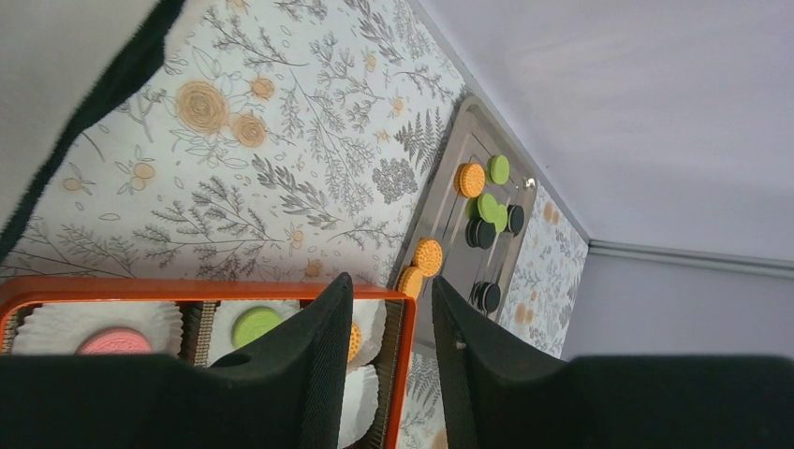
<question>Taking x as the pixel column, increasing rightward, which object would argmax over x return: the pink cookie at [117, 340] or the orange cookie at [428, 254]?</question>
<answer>The orange cookie.</answer>
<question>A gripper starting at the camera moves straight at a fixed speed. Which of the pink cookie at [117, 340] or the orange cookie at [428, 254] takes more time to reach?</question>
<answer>The orange cookie.</answer>
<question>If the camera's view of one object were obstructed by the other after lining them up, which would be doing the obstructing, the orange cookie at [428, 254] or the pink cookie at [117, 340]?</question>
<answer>The pink cookie.</answer>
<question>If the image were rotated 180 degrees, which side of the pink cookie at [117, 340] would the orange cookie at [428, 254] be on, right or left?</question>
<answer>Left.</answer>
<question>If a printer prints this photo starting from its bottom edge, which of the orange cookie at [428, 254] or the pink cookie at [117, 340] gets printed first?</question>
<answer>The pink cookie.</answer>
